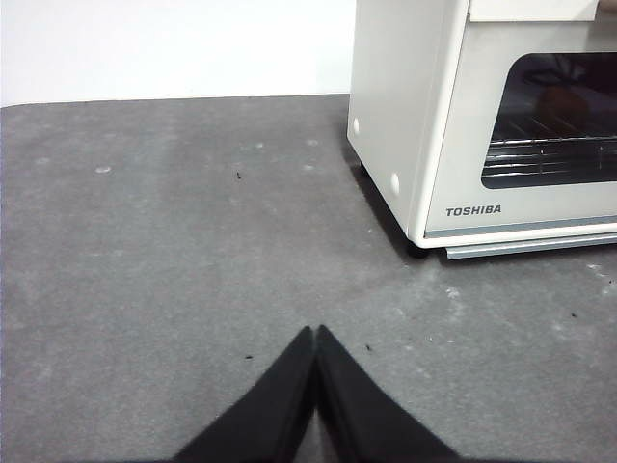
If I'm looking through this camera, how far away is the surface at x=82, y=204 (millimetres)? around 412 millimetres
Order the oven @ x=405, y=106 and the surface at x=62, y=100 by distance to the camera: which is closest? the oven @ x=405, y=106
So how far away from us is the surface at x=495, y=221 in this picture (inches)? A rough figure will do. around 13 inches
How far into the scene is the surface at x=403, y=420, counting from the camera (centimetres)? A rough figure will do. around 7 centimetres
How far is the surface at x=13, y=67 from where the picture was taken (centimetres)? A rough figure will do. around 62 centimetres
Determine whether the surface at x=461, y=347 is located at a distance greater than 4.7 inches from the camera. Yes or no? yes
